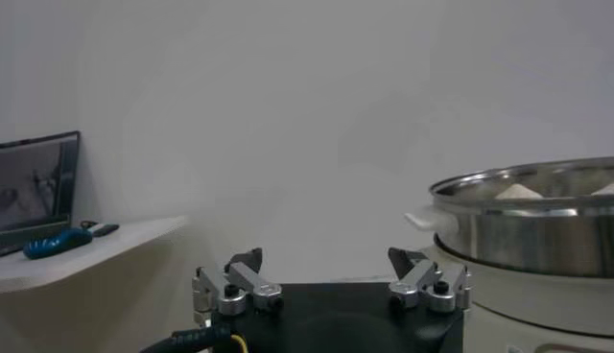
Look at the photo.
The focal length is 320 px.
Seen from the camera, point column 347, row 13 lies at a depth of 641 millimetres.
Seen from the camera, point column 246, row 33 lies at a depth of 662 millimetres.
Seen from the camera, point column 482, row 332 lies at a depth of 355 millimetres.
Seen from the camera, point column 171, row 236 lies at a depth of 718 millimetres.
Seen from the camera, point column 578, row 227 lies at a depth of 284 millimetres.
Seen from the camera, point column 373, row 102 lies at a depth of 652 millimetres.
Along the camera's viewing axis, point column 150, row 42 is 682 millimetres out.
The straight-line distance between point column 347, row 13 and point column 150, row 42 is 427 millimetres.
